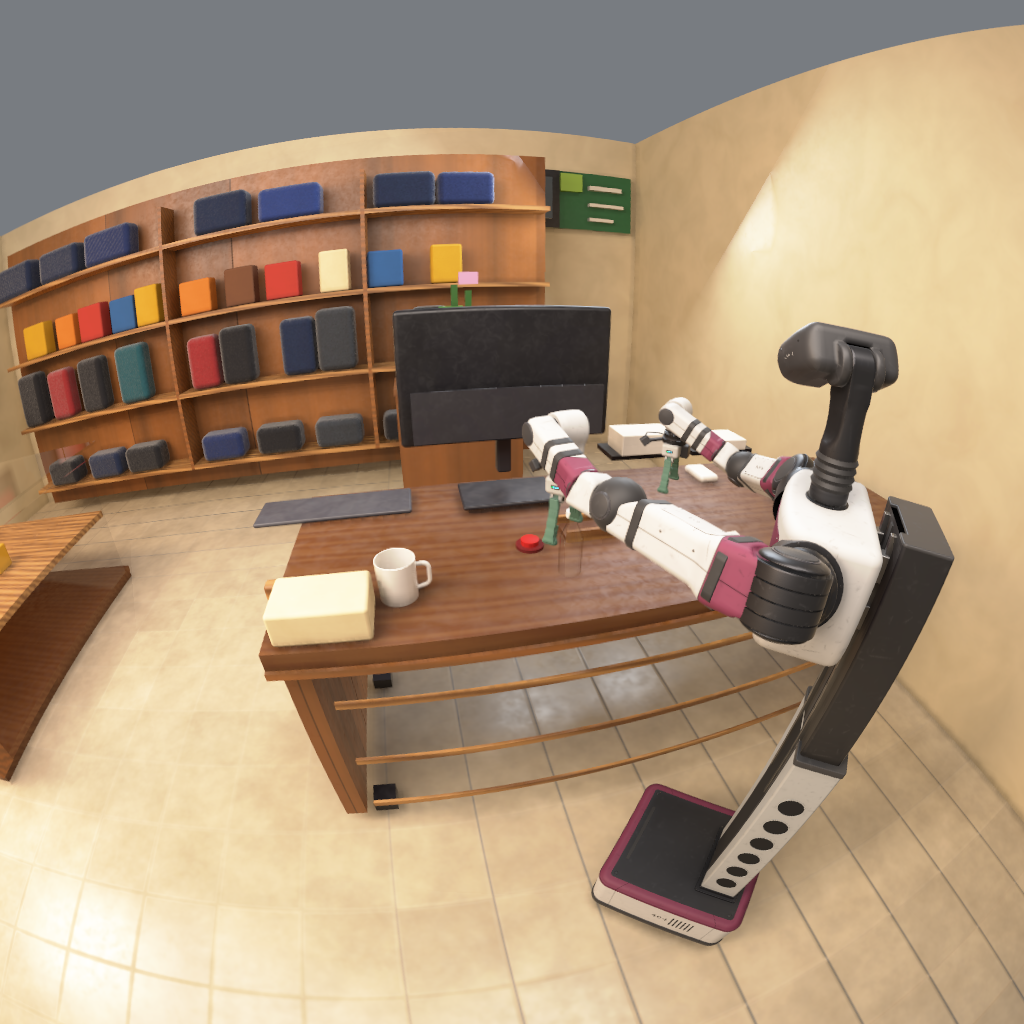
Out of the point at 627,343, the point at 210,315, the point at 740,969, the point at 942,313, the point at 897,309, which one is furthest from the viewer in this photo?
the point at 627,343

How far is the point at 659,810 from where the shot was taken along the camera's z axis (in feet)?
3.91

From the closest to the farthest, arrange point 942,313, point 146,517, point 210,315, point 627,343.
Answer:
point 942,313 < point 210,315 < point 146,517 < point 627,343

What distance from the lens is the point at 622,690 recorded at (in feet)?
6.39

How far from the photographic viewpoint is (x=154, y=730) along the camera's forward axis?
1576 millimetres

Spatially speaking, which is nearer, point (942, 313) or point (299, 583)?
point (299, 583)

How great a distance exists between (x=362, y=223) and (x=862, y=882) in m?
4.42

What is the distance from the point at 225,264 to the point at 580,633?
12.295 ft

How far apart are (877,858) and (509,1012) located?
1314 millimetres

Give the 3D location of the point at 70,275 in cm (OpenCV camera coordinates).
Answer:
(-353.3, -189.2, 240.7)

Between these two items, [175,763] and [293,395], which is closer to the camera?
[175,763]

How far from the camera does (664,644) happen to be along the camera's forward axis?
2197 millimetres

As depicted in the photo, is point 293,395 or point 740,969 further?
point 293,395

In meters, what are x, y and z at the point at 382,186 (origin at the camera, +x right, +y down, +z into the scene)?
(-0.917, -2.305, 2.827)

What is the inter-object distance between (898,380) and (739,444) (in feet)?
2.88

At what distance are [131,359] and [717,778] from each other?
4.59 metres

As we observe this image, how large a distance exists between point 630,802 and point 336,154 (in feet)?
15.70

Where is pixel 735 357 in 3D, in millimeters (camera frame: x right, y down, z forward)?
(1516, -1048, 2949)

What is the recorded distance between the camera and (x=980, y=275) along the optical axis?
3.675ft

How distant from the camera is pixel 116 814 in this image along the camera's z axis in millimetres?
1166

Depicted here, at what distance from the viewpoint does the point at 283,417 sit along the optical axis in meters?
3.63

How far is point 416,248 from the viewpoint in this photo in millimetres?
3284

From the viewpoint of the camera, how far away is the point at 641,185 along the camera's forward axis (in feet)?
12.03
